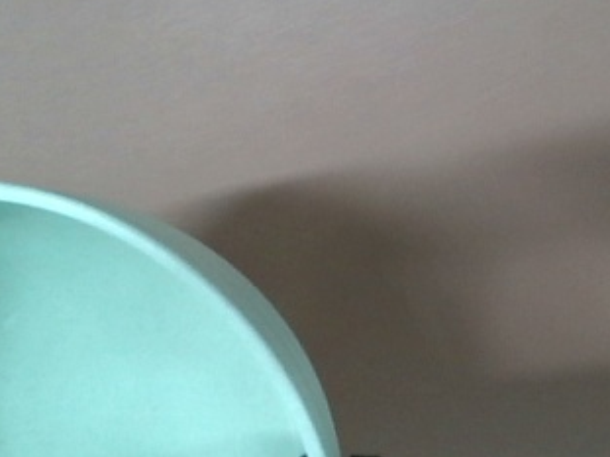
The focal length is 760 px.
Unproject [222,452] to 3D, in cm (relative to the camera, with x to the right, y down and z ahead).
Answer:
(-2.1, 5.9, 20.6)

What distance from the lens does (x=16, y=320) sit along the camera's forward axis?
20.3 centimetres

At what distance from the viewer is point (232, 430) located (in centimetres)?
20.4

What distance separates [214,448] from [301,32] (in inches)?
4.61

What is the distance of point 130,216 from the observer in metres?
0.157

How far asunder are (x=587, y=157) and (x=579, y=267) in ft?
0.103

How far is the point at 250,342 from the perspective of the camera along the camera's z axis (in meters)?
0.141

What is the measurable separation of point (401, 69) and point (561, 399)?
0.352 ft

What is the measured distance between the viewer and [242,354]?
197 millimetres

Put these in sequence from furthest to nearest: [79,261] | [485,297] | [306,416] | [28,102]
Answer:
[28,102] > [485,297] > [79,261] > [306,416]

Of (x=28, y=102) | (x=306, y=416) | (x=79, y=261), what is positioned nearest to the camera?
(x=306, y=416)

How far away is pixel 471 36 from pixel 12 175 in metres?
0.152

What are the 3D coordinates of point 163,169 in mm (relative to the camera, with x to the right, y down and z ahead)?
(-43, -18, 239)

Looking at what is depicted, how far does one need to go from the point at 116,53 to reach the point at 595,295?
0.158 m

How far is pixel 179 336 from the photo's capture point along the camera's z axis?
20.1 cm

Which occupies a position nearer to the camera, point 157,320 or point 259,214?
point 157,320

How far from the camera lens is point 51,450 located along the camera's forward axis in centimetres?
21.4

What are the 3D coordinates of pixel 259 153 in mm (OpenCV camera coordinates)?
(-13, -22, 229)

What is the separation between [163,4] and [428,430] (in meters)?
0.151

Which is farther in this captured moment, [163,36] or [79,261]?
[163,36]

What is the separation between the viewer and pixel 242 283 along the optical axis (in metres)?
0.167

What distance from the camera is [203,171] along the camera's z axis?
0.236 meters
